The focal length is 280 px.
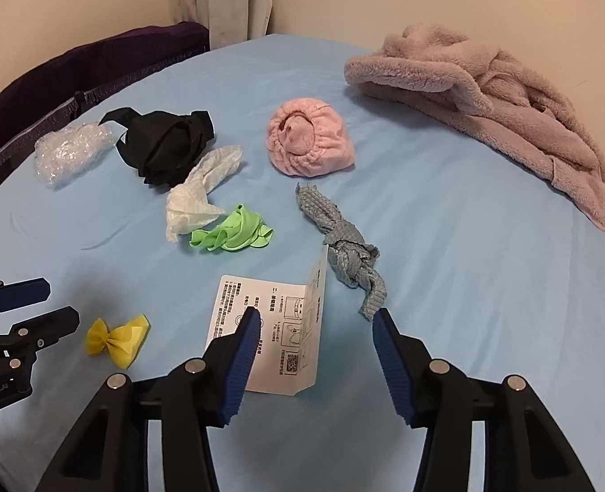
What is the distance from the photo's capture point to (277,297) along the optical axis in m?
0.208

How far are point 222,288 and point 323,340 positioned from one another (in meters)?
0.088

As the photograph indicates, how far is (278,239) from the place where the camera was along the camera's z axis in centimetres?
23.8

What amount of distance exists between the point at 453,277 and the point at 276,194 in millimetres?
186

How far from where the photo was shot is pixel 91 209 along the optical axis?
0.259 m

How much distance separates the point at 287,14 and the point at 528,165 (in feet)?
2.762

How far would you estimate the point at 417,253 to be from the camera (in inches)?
9.11

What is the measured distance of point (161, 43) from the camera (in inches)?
23.48

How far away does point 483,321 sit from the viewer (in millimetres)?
192

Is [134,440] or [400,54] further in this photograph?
[400,54]

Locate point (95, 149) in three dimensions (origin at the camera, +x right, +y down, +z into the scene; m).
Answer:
(-0.297, -0.135, 0.290)

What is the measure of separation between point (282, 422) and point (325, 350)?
0.197 ft

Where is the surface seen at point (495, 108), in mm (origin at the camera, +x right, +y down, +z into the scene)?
(314, -228, 325)

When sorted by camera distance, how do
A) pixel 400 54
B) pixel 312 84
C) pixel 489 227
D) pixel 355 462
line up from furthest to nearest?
1. pixel 312 84
2. pixel 400 54
3. pixel 489 227
4. pixel 355 462

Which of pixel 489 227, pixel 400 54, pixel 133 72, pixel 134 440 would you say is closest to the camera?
pixel 134 440

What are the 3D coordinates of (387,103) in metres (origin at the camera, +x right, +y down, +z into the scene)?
(0.140, -0.238, 0.397)

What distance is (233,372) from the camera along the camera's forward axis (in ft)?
0.267

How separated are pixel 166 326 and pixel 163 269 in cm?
5.3

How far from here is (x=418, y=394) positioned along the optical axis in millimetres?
68

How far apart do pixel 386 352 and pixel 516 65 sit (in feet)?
1.794

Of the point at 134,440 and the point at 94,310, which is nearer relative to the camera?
the point at 134,440

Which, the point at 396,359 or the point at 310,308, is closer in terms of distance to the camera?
the point at 396,359

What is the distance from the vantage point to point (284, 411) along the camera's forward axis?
0.524 ft
